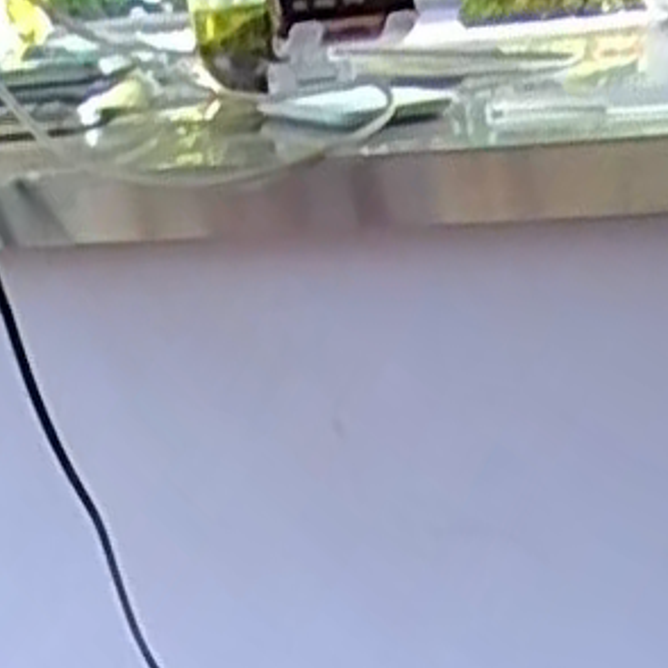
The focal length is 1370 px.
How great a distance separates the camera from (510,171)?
49.9 centimetres

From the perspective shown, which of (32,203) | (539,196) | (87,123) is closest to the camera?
(539,196)

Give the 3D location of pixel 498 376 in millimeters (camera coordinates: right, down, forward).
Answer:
(66, 17, 550)

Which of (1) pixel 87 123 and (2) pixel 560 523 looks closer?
(2) pixel 560 523

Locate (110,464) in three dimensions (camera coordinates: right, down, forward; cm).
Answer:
(-10.0, 5.8, 60.8)

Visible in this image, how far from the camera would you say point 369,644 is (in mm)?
620

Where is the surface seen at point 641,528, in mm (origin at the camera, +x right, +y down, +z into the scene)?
(128, 81, 570)

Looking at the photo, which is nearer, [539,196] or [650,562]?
[539,196]

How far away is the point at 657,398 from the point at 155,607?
0.248 meters

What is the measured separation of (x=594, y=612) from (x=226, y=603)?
0.165m

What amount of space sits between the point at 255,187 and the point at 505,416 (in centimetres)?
13.8

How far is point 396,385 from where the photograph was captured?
0.567 metres

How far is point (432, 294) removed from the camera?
53.8cm

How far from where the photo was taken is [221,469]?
603 mm

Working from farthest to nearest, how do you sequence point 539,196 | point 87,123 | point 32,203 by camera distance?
point 87,123, point 32,203, point 539,196

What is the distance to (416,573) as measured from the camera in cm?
60.5

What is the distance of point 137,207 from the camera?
0.550 meters

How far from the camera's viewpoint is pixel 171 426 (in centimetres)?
59.8

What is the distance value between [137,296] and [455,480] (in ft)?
0.510

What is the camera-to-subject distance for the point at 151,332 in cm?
58.1

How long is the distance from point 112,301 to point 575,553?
22.4 centimetres

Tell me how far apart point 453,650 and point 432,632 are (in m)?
0.012
